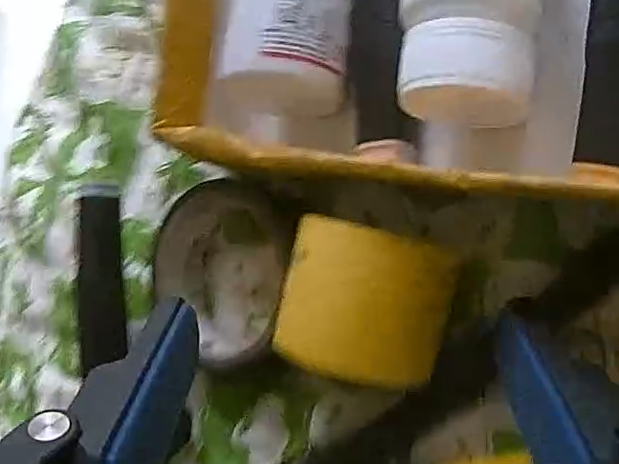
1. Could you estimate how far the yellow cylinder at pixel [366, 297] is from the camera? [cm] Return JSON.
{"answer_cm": 12.0}
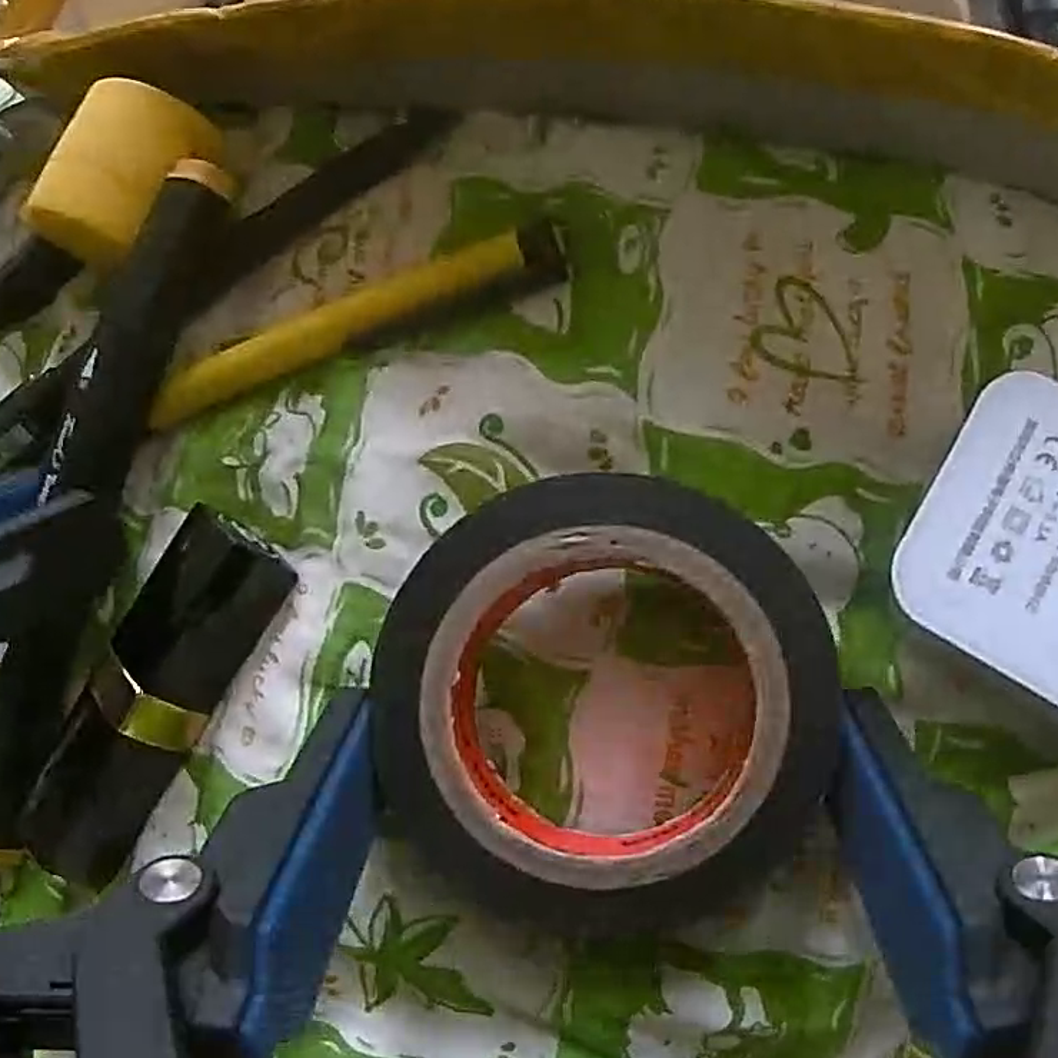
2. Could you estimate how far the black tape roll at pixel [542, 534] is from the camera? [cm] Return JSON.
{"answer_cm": 11.2}
